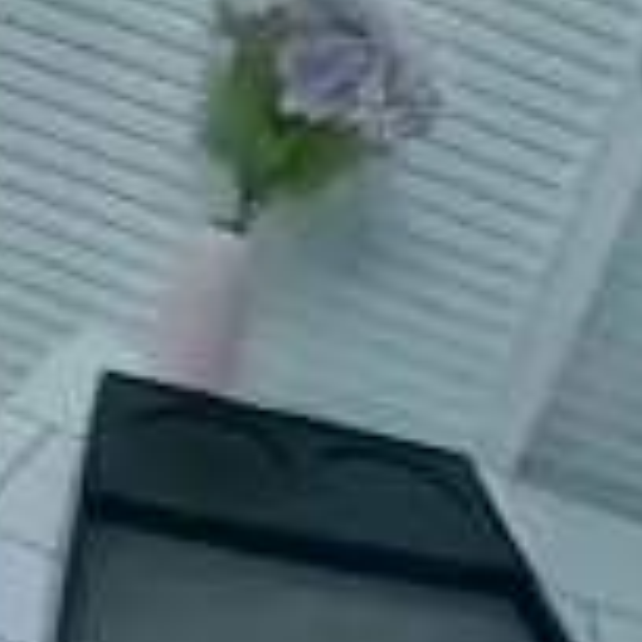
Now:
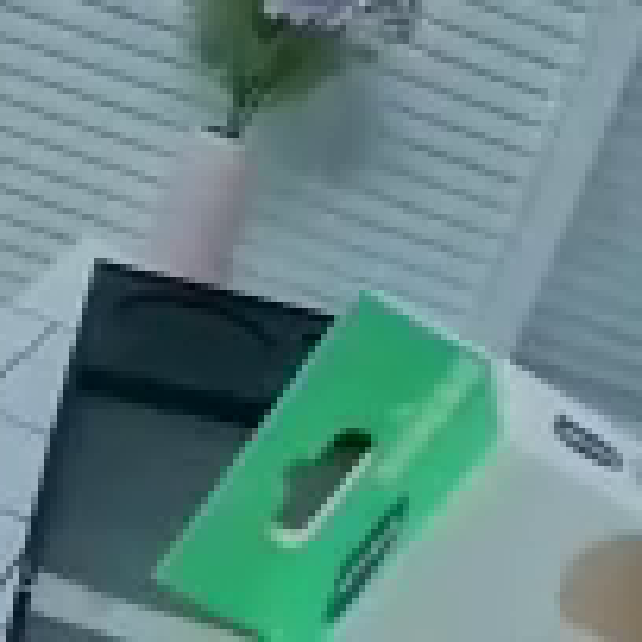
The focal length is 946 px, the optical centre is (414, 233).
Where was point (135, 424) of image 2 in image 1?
[149, 555]
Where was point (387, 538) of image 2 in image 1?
moved
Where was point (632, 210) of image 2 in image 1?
out of view
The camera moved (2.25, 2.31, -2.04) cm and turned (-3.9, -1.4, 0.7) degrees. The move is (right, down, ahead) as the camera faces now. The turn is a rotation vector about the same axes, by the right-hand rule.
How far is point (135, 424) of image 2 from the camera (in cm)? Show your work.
In image 1: (149, 555)
Lens distortion: too large to triangulate
Depth ~ 37.7 cm
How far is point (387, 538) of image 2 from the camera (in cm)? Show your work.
In image 1: it moved, so can't triangulate
Depth ~ 13.3 cm
